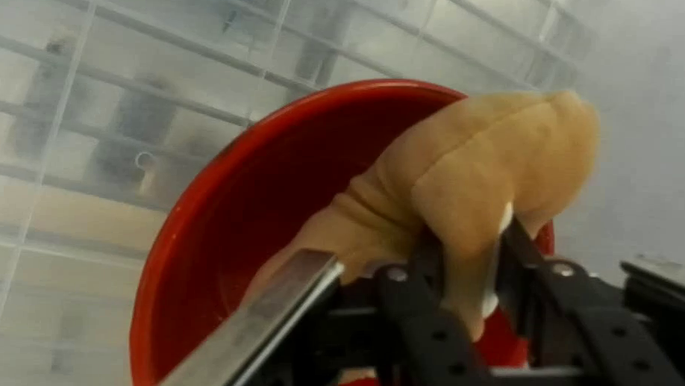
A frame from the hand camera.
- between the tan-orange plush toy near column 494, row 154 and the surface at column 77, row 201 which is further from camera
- Looks like the surface at column 77, row 201.
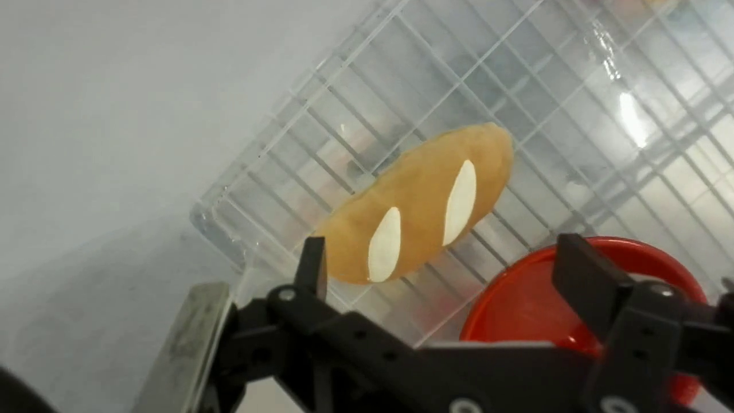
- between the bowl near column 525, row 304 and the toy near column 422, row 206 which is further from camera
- Looks like the bowl.
